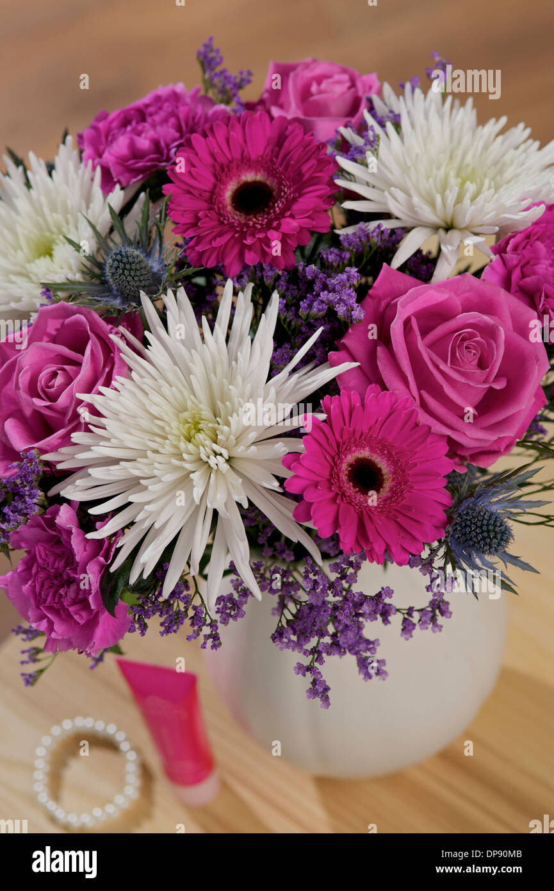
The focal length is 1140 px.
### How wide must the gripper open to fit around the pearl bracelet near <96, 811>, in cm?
The pearl bracelet near <96, 811>: about 6.6 centimeters.

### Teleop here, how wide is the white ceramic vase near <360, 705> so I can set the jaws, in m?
0.144 meters

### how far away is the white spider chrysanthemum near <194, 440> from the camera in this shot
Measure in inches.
Roughly 19.6 inches from the viewpoint.

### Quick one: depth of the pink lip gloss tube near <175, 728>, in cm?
I'd say 63.8 centimeters.

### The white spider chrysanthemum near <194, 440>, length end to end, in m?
Estimated 0.137 meters.

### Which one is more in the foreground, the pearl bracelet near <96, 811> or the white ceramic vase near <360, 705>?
Looks like the white ceramic vase.

